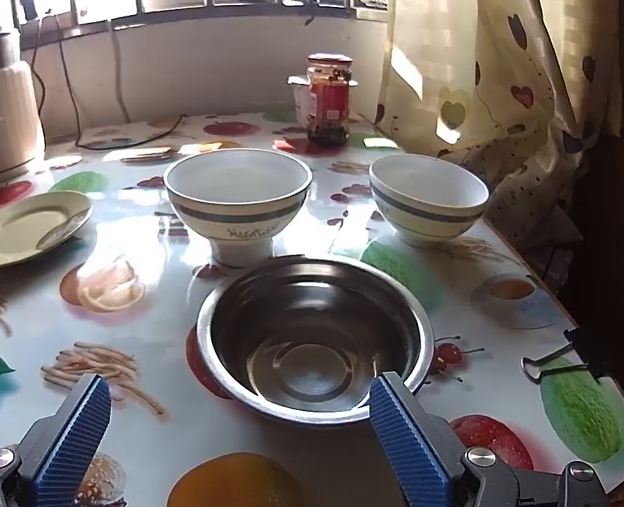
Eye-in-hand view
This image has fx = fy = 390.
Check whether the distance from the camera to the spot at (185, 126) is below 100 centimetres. Yes
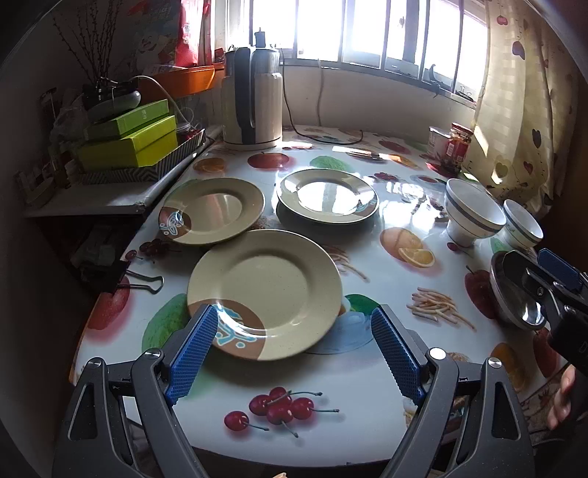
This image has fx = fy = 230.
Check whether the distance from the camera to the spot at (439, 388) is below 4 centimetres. No
